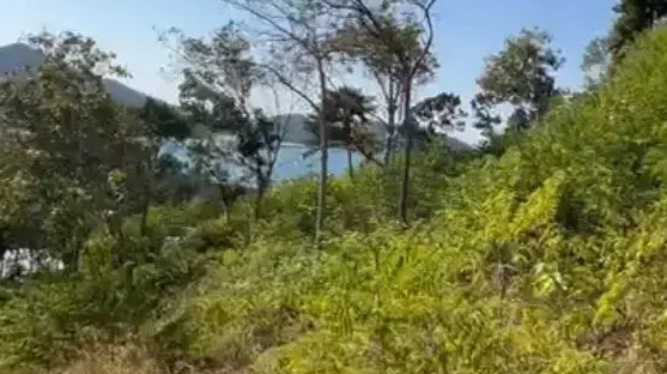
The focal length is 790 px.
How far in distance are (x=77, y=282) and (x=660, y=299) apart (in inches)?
197

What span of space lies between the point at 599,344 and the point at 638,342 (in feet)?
0.76

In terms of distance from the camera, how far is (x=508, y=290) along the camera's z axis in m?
3.74

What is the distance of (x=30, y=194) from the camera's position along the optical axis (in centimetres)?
1355

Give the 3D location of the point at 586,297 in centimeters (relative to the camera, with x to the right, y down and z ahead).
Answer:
(112, 49, 339)

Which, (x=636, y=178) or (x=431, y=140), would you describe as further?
(x=431, y=140)

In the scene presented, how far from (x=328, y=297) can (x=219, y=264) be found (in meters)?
3.94

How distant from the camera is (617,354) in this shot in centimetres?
298

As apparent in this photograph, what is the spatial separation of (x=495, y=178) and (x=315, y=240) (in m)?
2.86

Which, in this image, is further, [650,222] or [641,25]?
[641,25]

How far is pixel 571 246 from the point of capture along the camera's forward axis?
381 cm

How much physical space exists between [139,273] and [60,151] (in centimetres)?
776

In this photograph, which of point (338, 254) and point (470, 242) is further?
point (338, 254)

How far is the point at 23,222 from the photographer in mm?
13771

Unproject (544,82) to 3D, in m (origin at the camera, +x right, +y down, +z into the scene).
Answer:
(5.52, -2.75, 20.14)

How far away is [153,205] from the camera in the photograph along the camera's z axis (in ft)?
56.5

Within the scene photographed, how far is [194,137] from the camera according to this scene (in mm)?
20520

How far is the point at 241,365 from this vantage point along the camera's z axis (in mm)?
5016

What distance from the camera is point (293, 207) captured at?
1557cm

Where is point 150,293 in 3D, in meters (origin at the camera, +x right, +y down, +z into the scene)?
(-1.40, 0.83, 6.51)

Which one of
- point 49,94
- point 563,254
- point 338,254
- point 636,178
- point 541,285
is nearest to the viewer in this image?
point 541,285

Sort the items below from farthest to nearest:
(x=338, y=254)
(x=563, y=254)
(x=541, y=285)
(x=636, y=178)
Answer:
1. (x=338, y=254)
2. (x=636, y=178)
3. (x=563, y=254)
4. (x=541, y=285)

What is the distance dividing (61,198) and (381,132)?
685 cm
